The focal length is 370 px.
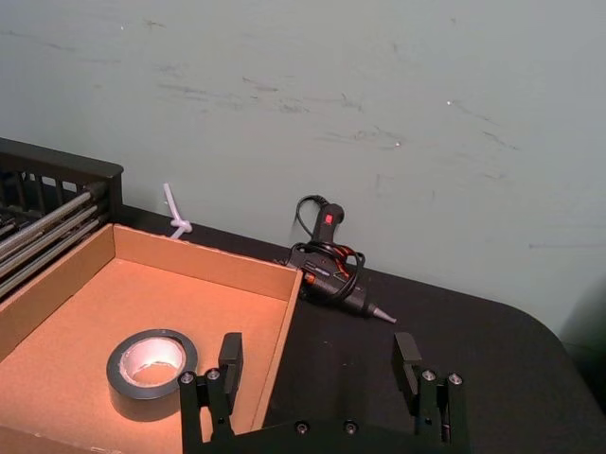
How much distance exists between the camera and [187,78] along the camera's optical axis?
0.402m

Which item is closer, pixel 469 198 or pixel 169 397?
pixel 169 397

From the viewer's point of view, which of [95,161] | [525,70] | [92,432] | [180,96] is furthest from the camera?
[180,96]

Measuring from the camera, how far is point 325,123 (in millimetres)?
394

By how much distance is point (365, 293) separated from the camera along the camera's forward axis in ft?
1.216

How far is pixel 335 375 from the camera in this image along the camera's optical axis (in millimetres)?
311

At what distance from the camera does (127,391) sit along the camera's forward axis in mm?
235

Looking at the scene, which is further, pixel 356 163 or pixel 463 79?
pixel 356 163

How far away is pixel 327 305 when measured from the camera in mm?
379

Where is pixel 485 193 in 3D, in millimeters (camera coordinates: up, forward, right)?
(42, 393, 191)

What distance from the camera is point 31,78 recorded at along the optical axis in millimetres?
441

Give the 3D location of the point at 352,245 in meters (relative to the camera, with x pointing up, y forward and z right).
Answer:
(-0.016, 0.454, 0.057)

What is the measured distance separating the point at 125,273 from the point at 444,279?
1.172 feet

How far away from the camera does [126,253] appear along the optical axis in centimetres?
38.3

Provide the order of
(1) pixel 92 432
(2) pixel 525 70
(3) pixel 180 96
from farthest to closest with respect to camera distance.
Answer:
1. (3) pixel 180 96
2. (2) pixel 525 70
3. (1) pixel 92 432

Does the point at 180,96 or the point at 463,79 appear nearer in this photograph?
the point at 463,79

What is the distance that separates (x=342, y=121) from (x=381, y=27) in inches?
3.65

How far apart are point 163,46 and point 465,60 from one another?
12.00 inches

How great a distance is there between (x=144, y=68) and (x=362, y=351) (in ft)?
1.229

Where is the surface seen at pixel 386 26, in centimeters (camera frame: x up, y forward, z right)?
(19.1, 34.2, 7.5)

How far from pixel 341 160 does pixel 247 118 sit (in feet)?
0.369

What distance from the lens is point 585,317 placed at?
43.8 cm

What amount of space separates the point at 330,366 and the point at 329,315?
0.062 meters
